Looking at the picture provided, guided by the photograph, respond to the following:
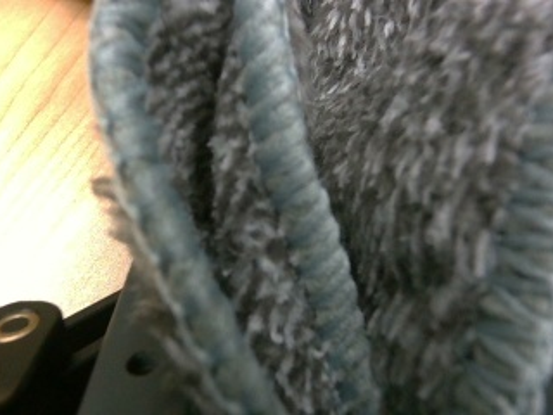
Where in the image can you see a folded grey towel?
(379, 199)

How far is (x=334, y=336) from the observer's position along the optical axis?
6.6cm

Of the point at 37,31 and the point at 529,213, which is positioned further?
the point at 37,31

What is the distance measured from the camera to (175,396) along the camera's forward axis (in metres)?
0.053

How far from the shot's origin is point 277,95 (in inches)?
2.50

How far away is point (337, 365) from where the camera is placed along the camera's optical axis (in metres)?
0.066

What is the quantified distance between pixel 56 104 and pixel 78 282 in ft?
0.202

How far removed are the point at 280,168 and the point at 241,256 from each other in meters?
0.016

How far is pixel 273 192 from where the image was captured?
0.209 feet

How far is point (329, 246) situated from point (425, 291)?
1.7 centimetres

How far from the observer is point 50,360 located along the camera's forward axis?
0.192 feet

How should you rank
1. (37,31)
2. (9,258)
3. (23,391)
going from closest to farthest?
(23,391)
(9,258)
(37,31)

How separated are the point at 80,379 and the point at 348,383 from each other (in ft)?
0.156

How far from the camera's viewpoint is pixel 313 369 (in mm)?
64

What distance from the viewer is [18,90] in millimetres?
119

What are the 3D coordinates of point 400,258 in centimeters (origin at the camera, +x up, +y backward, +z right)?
(-0.9, -6.3, 2.1)

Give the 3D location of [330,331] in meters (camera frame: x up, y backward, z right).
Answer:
(-0.022, -0.066, 0.009)

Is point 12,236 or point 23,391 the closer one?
point 23,391
